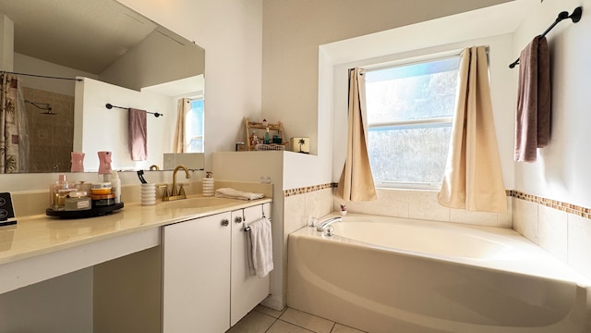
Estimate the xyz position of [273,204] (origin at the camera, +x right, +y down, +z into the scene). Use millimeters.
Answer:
(-162, 286, 1749)

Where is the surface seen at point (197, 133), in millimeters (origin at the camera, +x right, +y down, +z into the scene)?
(-773, -258, 1845)

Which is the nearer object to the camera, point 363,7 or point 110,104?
point 110,104

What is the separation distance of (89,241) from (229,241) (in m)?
0.68

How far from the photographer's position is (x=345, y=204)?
2.60 m

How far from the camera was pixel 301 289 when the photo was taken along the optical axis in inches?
68.2

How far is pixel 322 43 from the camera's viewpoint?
222cm

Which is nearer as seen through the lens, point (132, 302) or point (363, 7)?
point (132, 302)

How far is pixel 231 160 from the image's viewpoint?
74.5 inches

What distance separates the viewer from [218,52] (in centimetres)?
201

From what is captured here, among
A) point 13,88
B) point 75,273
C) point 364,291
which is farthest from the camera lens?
point 364,291

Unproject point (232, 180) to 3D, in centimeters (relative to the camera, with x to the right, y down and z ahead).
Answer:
(-51, 11, 188)

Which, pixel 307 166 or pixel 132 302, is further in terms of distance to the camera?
pixel 307 166

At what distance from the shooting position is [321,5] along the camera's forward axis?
223 cm

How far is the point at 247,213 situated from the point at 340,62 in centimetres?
199

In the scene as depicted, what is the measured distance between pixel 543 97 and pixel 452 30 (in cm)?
91

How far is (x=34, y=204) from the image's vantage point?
1087mm

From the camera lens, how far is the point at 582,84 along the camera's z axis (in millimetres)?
1218

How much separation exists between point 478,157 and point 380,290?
1440 millimetres

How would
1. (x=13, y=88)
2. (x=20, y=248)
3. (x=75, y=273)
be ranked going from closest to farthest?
(x=20, y=248) < (x=13, y=88) < (x=75, y=273)

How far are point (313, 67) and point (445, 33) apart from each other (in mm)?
1156

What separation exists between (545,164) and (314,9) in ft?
7.24

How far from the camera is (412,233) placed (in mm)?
2092
